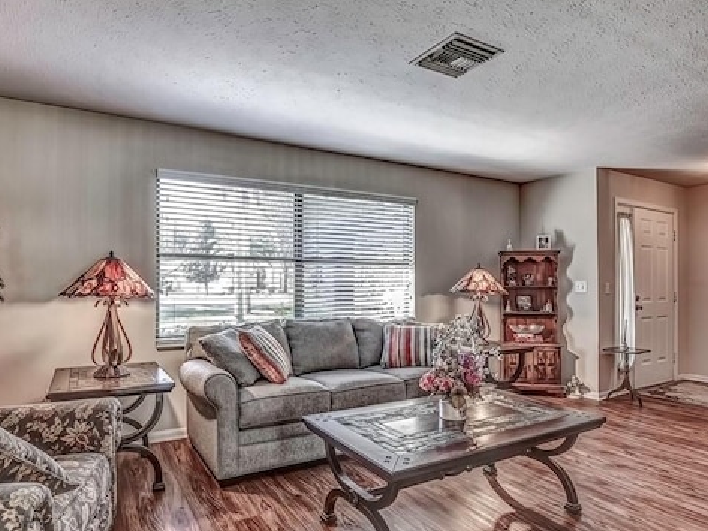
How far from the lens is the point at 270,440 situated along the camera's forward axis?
2.70 m

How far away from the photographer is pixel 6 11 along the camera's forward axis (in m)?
1.99

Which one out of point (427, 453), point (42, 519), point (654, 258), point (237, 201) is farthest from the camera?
point (654, 258)

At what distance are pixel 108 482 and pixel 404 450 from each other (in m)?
1.30

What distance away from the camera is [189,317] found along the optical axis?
3.53 m

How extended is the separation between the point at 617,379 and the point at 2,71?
235 inches

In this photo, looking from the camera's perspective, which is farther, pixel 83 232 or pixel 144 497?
pixel 83 232

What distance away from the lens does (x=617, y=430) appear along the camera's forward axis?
12.3 ft

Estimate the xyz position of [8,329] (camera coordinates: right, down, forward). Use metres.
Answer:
(-2.31, 0.43, 2.86)

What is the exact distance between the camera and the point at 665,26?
2249mm

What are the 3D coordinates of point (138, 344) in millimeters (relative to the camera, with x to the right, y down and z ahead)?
(-1629, 601, 3270)

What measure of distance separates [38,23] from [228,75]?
3.07 feet

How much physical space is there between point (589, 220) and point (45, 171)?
5015mm

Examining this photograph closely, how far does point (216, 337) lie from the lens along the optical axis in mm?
2941

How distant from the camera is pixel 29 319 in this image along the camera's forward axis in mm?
2922

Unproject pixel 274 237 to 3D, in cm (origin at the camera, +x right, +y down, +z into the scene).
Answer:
(-71, -25, 393)

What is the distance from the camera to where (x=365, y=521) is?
2217mm

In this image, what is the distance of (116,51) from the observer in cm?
236

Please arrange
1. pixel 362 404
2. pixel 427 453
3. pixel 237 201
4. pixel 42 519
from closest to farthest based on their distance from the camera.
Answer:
pixel 42 519
pixel 427 453
pixel 362 404
pixel 237 201

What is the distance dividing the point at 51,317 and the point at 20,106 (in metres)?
1.44

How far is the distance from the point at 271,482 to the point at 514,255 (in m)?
3.74

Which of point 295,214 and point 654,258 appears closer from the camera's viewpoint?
point 295,214

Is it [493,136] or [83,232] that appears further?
[493,136]
